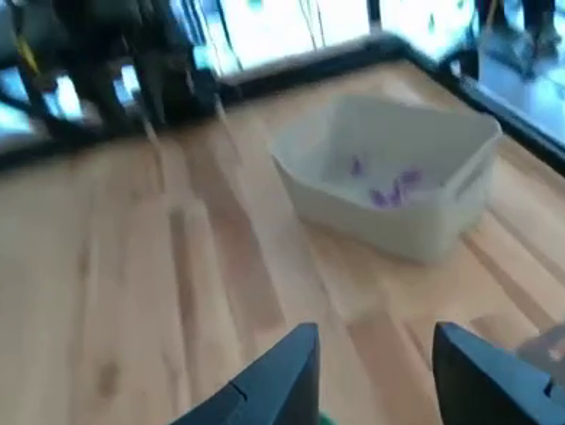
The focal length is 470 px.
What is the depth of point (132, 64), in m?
0.520
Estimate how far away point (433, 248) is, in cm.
41.2
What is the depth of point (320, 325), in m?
0.392
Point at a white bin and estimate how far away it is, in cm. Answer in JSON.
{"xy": [383, 160], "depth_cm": 52.7}
